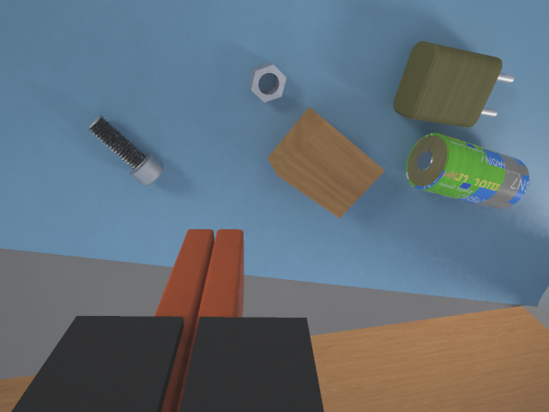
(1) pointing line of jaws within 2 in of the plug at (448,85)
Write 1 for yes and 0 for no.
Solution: 0
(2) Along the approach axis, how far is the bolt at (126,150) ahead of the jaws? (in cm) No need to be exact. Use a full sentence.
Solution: Moving straight along its axis, the tool tip reaches the level of the bolt at (126,150) after 10 cm.
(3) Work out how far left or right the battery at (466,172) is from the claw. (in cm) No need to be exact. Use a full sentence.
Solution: Lining my fingers up with the battery at (466,172) takes a sideways move of 12 cm to the right.
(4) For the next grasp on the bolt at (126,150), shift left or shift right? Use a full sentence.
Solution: The lateral correction needed for the bolt at (126,150) is to the left.
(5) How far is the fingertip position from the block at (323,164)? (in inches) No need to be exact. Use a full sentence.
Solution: The block at (323,164) sits 5 in from the gripper's fingertips.
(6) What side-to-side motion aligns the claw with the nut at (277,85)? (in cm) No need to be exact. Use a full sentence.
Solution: The side offset from the fingertips to the nut at (277,85) works out to 2 cm to the right.
